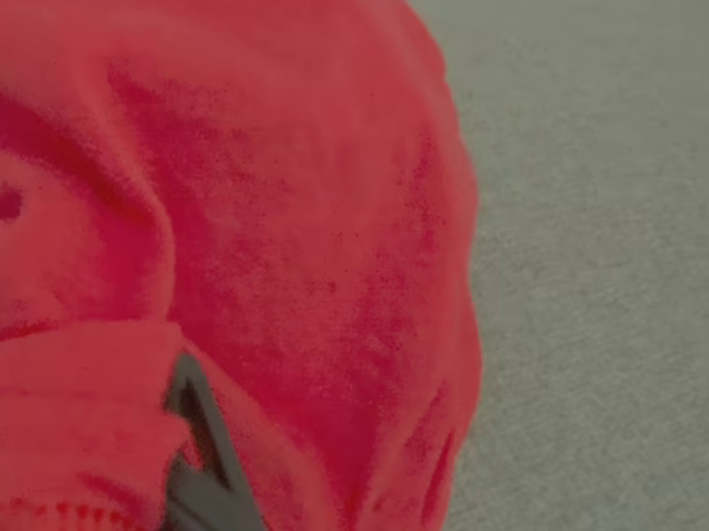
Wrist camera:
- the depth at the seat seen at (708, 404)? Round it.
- 8in
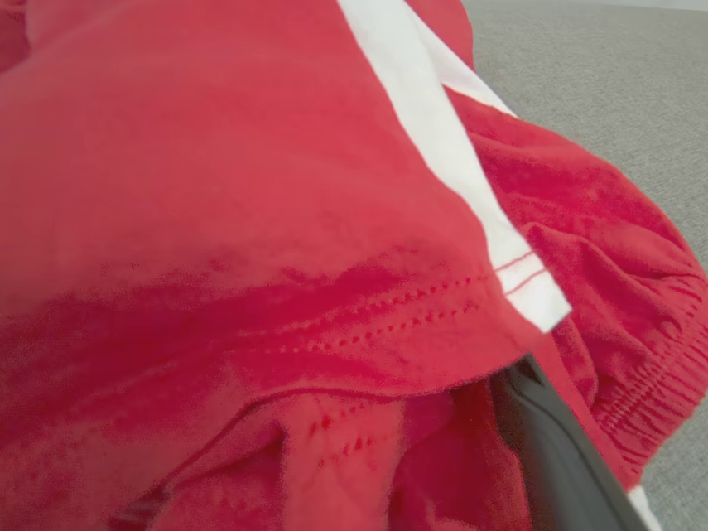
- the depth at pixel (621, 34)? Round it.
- 9in
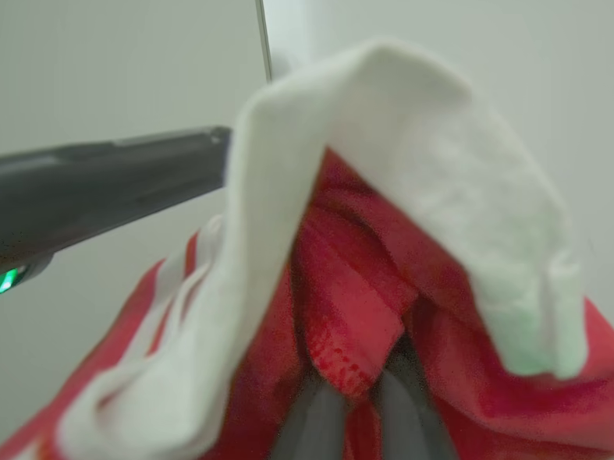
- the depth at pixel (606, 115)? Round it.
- 19in
